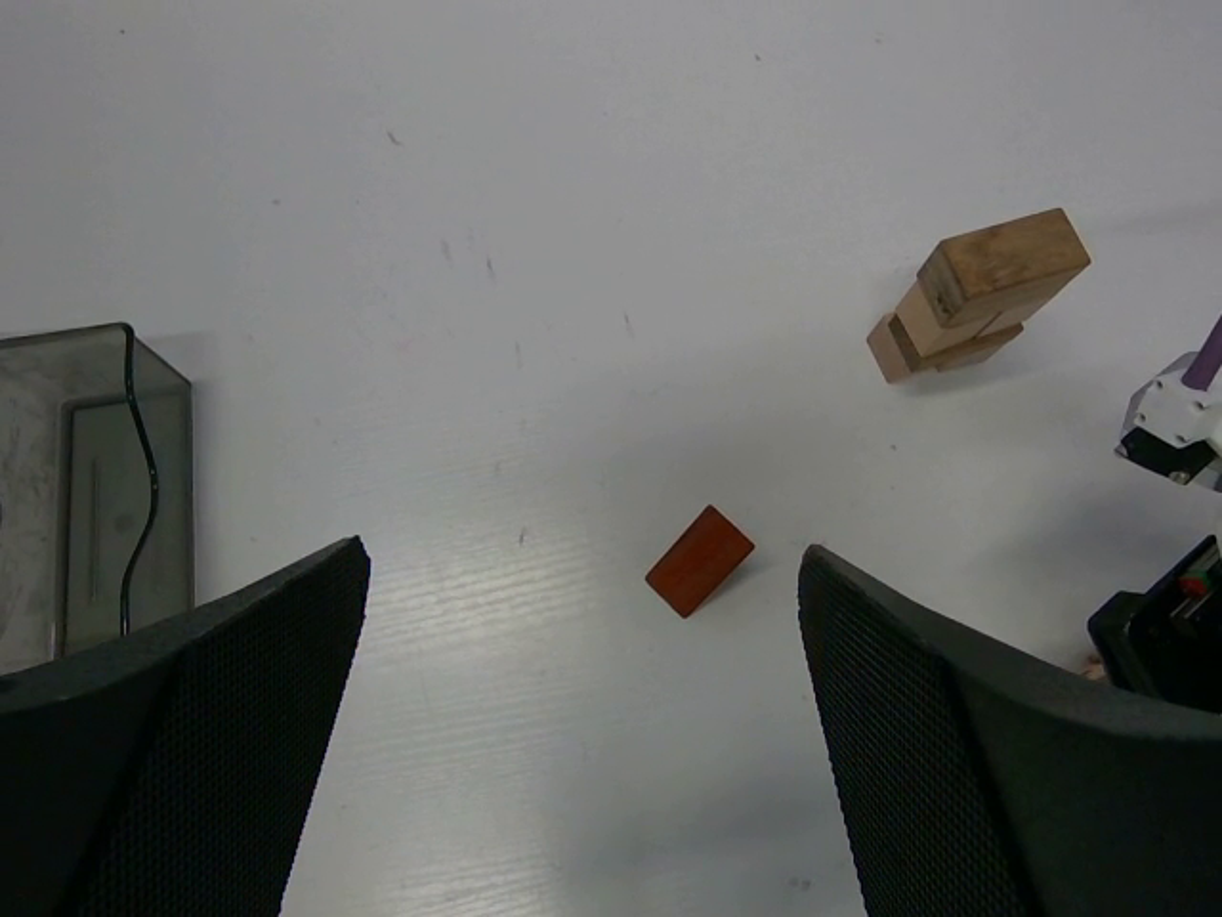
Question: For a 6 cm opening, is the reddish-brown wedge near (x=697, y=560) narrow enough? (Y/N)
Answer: Y.

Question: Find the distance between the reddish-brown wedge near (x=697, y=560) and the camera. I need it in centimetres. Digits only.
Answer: 36.7

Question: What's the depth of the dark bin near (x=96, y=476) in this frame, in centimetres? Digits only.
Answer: 39.7

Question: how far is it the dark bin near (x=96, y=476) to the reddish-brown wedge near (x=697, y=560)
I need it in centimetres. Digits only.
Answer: 32.3

